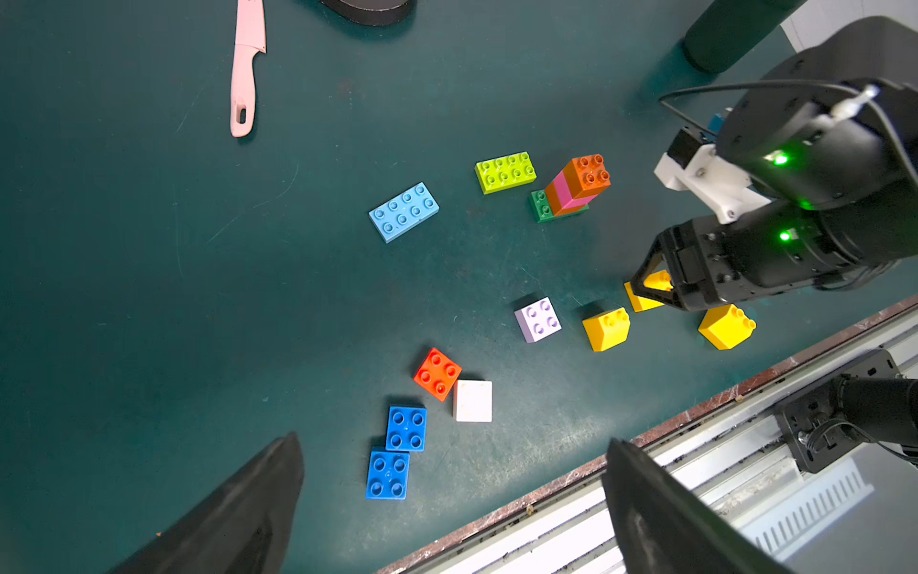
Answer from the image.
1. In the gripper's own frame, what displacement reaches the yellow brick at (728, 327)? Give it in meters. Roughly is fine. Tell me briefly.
Move the gripper 0.29m right, 0.11m down and 0.22m forward.
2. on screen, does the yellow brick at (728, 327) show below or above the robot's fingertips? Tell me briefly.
In the image, the yellow brick at (728, 327) is above the robot's fingertips.
